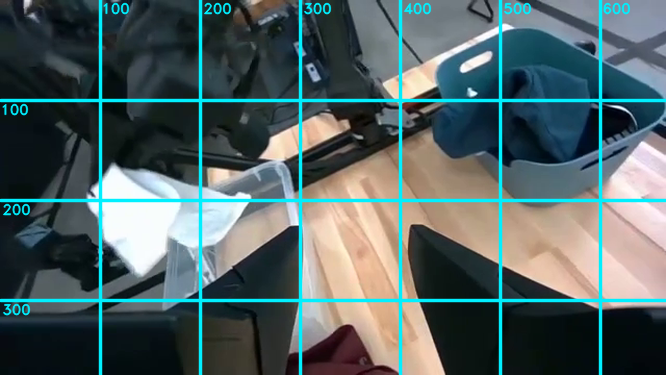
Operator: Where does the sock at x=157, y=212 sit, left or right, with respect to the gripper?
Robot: left
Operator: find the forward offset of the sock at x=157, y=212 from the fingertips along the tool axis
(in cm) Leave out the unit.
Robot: 15
